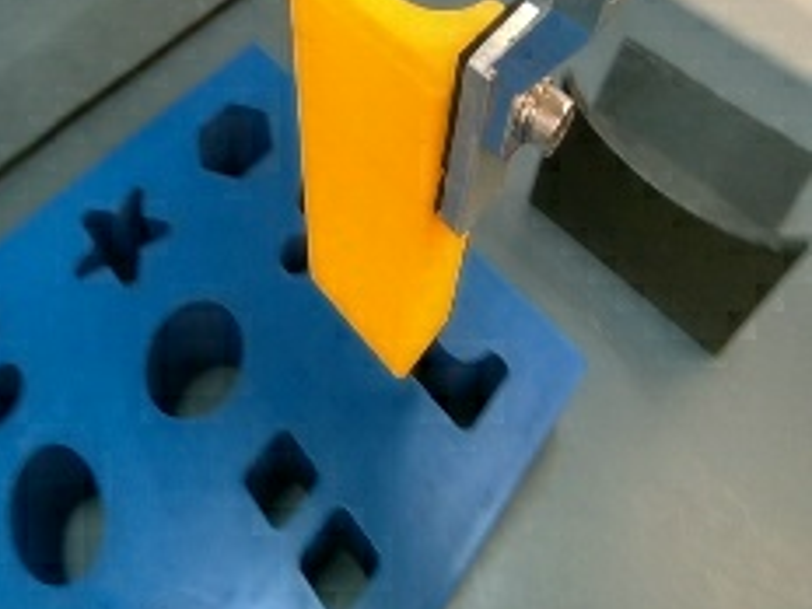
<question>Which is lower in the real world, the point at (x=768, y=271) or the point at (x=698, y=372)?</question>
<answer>the point at (x=698, y=372)</answer>
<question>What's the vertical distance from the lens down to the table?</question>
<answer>10.5 inches</answer>
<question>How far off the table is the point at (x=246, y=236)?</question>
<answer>2.0 inches</answer>
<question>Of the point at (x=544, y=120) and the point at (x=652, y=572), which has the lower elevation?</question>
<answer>the point at (x=652, y=572)</answer>
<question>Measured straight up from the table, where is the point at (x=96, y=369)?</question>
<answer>1.9 inches</answer>
